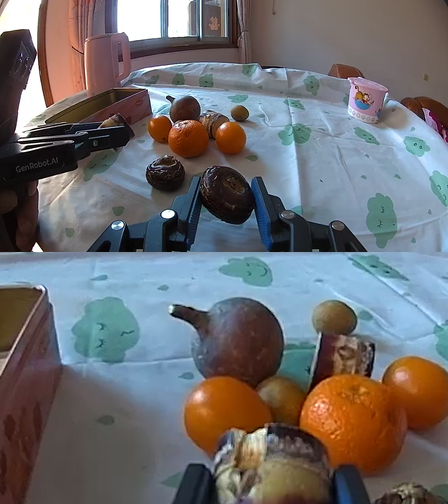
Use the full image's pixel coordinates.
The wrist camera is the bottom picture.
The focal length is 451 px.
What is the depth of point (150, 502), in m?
0.165
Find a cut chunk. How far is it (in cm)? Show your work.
Position in the image: (274, 497)
Endpoints: (216, 491), (330, 491)
Size in pixels = 330 - 216 = 114 px
True size ~ 2.8 cm
Distance from the camera = focal length * true size / size in pixels = 451 * 2.8 / 114 = 11.1 cm
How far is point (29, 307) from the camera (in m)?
0.215
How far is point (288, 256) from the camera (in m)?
0.416
